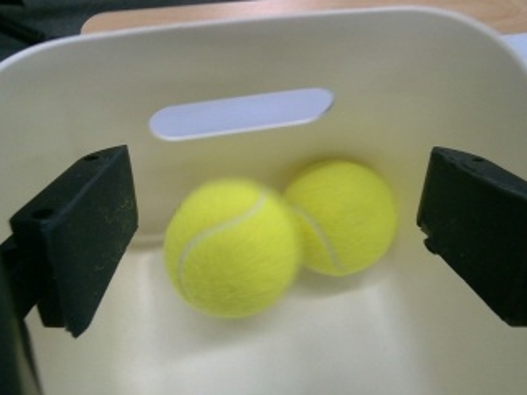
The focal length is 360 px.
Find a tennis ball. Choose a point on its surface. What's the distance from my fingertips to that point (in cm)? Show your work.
Where the fingertips would meet: at (270, 182), depth ≈ 10.8 cm
Tennis ball: at (233, 246), depth ≈ 16.7 cm
Ahead = object depth − fingertip depth = 16.7 − 10.8 = 5.9 cm
Right of the fingertips ≈ -1.5 cm
Down from the fingertips ≈ 2.7 cm
Straight-line distance = √(ahead² + right² + down²) = √(5.9² + (-1.5)² + 2.7²) = 6.7 cm
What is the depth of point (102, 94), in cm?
13.9
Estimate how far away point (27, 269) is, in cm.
6.8
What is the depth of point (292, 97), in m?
0.286
